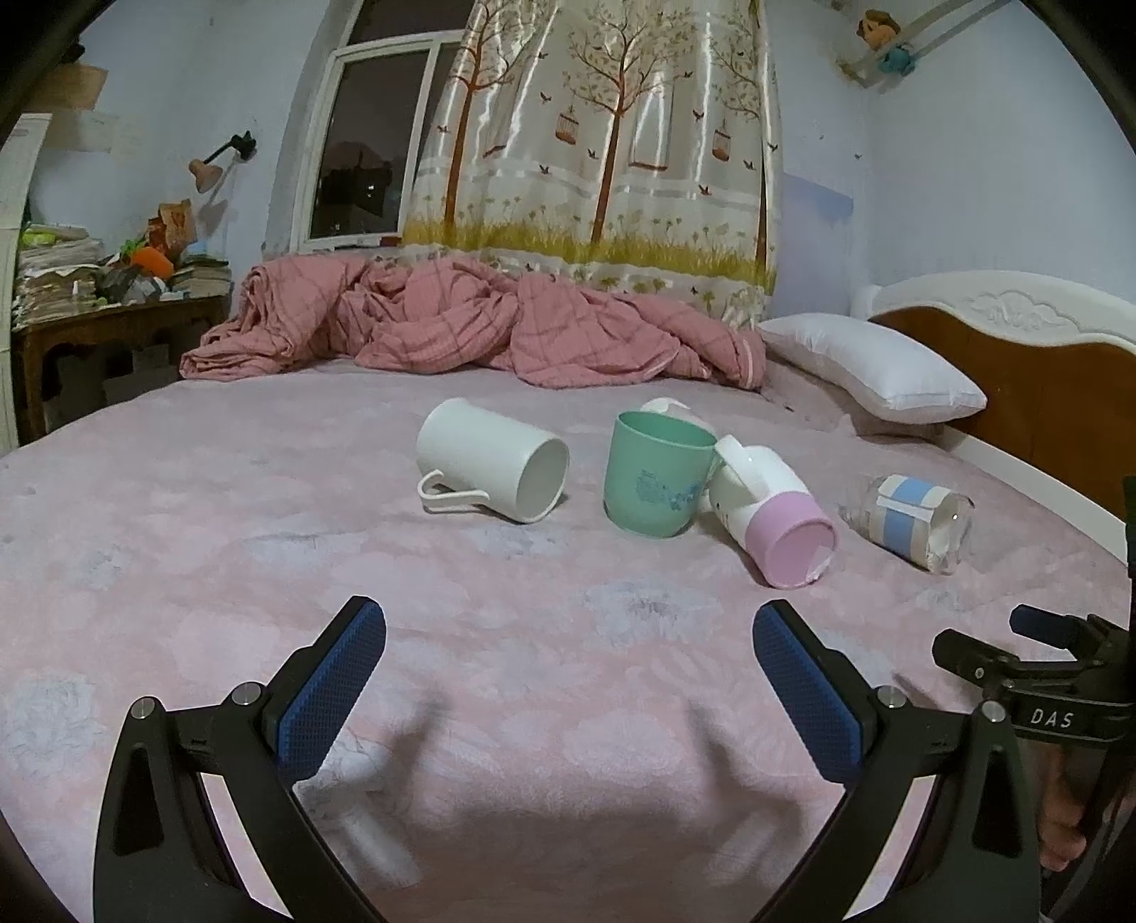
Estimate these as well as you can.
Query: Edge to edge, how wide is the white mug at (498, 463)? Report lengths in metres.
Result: 0.074
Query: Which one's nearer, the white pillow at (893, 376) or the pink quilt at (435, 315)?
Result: white pillow
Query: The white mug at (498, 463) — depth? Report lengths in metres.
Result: 0.323
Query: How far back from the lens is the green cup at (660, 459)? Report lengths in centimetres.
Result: 32.7
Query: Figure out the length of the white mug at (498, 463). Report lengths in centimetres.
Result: 13.0
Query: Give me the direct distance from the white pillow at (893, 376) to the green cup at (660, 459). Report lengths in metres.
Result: 0.729
